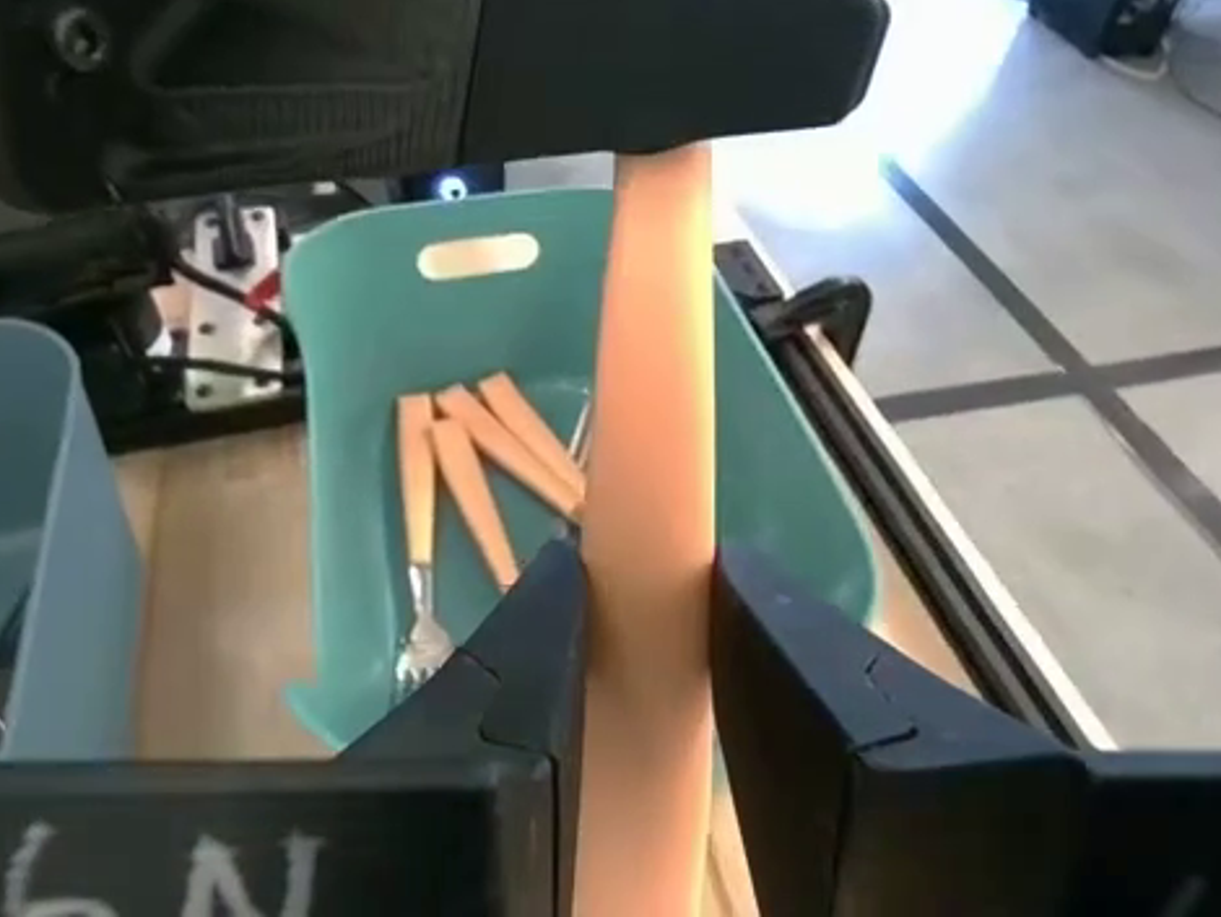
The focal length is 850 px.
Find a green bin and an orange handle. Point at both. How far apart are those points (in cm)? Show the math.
Green bin: pixel (780, 502), depth ≈ 32.5 cm
Orange handle: pixel (650, 502), depth ≈ 9.8 cm
Difference in the image plane ≈ 6.9 cm
Depth difference = 32.5 - 9.8 = 22.7 cm
Straight-line distance = √(difference in the image plane² + depth difference²) = √(6.9² + 22.7²) = 23.7 cm
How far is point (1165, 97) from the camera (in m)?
2.689
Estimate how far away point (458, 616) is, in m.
0.387
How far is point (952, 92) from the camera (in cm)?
270.5
